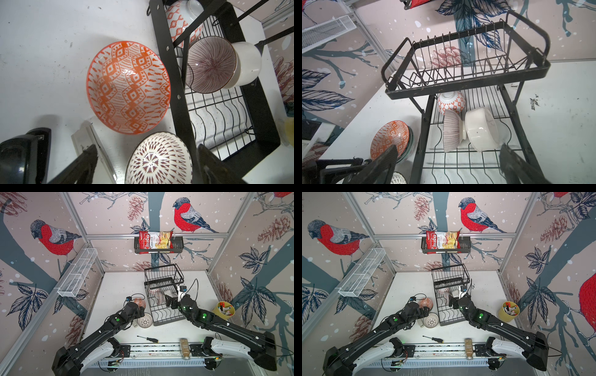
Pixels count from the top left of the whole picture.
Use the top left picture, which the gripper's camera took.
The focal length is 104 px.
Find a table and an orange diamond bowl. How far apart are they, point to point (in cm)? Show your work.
Table: at (40, 48), depth ≈ 18.2 cm
Orange diamond bowl: at (128, 87), depth ≈ 18.3 cm
Offset in the image plane ≈ 17.0 cm
Depth offset = 18.3 - 18.2 = 0.1 cm
Straight-line distance = √(offset in the image plane² + depth offset²) = √(17.0² + 0.1²) = 17.0 cm
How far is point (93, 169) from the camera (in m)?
0.088
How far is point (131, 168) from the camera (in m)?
0.169
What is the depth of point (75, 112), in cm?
18.1
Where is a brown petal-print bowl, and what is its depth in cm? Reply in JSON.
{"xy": [158, 159], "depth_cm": 20.2}
